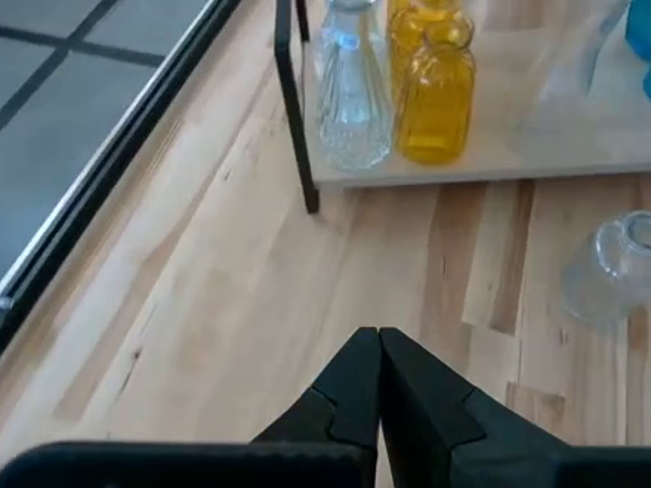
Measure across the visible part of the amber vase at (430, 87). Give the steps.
Real span ≈ 5.5 cm
Edges: (403, 84), (472, 92)
Span in the image = sqrt((472 - 403)^2 + (92 - 84)^2) = 69 px
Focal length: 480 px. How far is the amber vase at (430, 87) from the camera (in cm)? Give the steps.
Depth = focal length * real span / span in the image = 480 * 5.5 / 69 = 38.3 cm
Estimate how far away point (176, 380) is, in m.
0.39
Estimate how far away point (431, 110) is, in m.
0.39
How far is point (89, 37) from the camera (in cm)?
201.5
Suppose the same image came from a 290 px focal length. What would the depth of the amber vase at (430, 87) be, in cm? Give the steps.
Depth = focal length * real span / span in the image = 290 * 5.5 / 69 = 23.1 cm
